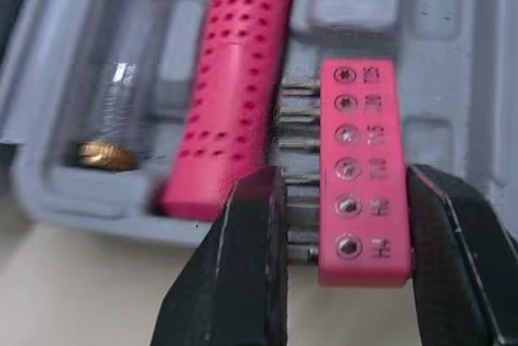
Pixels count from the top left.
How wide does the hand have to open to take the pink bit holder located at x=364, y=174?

1.6 cm.

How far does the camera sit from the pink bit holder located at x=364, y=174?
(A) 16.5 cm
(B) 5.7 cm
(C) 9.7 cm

(C)

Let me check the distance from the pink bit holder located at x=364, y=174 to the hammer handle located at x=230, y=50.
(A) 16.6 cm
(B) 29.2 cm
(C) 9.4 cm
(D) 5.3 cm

(D)

